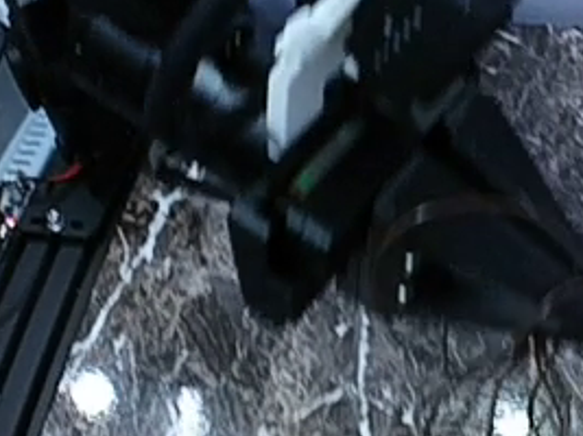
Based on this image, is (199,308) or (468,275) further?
(199,308)

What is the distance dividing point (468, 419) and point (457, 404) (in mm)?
12

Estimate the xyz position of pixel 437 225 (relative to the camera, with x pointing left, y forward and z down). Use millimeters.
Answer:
(-37, 190, 2)

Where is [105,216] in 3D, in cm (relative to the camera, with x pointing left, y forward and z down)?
(13.5, 53.4, 0.1)

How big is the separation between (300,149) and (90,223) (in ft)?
1.192

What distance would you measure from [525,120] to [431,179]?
0.377m

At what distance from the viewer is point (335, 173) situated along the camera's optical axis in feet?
0.636

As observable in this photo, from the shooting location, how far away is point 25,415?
44.7 cm

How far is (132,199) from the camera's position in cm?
54.7

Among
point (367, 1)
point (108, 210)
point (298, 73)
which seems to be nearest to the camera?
point (367, 1)

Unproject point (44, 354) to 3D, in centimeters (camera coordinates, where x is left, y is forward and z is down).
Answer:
(16.3, 47.3, 9.1)

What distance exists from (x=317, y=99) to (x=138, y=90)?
0.240ft

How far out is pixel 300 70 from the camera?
174 mm

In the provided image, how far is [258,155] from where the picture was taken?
0.214m

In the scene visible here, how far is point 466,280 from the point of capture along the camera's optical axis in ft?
0.675

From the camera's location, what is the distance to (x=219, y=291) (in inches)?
19.13

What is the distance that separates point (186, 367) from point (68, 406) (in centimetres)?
8.0

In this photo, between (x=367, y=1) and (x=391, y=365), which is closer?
(x=367, y=1)

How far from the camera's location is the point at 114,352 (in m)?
0.467

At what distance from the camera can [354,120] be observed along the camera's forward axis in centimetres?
20.1

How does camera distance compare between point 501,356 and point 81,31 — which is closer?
point 81,31

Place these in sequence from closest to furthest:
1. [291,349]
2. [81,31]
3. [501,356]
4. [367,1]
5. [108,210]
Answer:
[367,1] < [81,31] < [501,356] < [291,349] < [108,210]

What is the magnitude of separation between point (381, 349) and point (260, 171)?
0.823 feet
